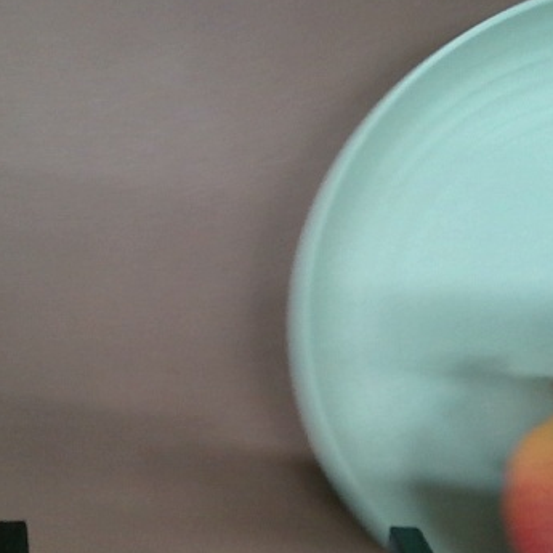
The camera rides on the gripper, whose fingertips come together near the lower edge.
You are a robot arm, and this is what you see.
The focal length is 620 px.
How much do the fingers need to go left or right to get in line with the pale green plate at [540, 212]? Reply in plain English.

0.118 m right.

What distance separates the pale green plate at [540, 212] from the camera? Reply in plain English.

0.229 m.

